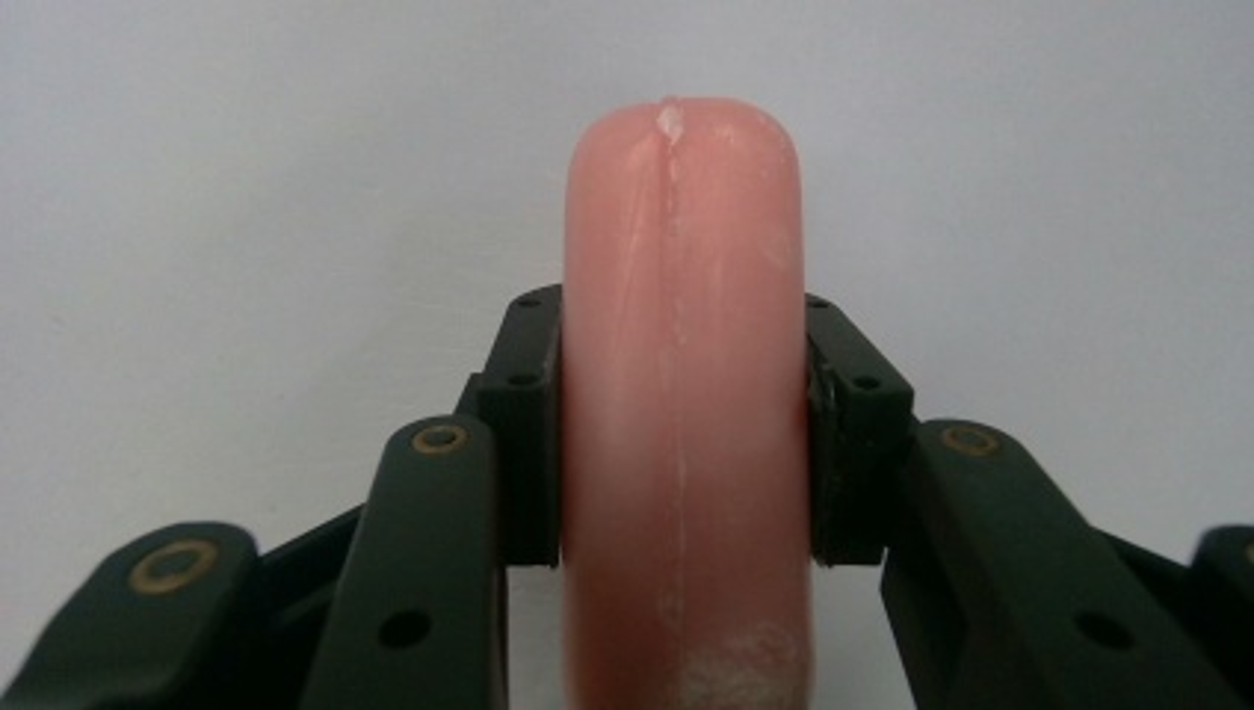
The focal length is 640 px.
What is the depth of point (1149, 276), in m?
0.13
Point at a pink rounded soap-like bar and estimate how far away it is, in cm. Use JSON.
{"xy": [684, 504], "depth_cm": 7.4}
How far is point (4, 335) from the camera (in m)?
0.12
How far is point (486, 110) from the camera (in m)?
0.13
